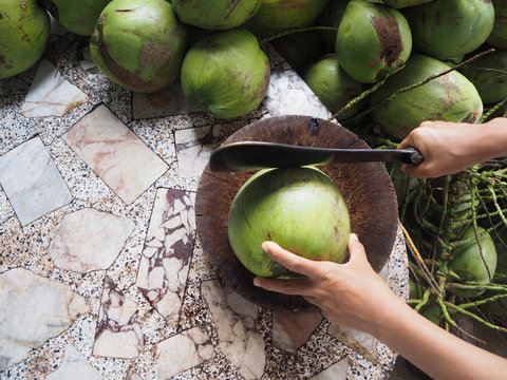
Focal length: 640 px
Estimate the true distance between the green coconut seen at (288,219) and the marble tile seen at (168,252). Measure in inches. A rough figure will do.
11
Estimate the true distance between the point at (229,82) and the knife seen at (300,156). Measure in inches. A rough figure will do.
9
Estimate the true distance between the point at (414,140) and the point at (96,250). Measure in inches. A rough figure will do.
22
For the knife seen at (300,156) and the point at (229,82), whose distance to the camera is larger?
point at (229,82)
